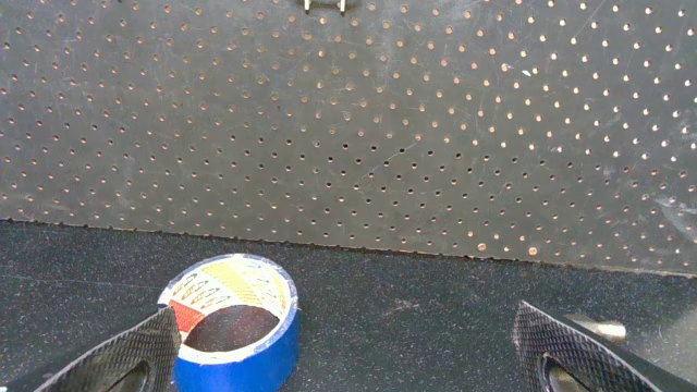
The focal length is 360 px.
Is it the blue tape roll at [253, 368] or the perforated pegboard at [447, 126] that's closer to the gripper fingers?
A) the blue tape roll
B) the perforated pegboard
A)
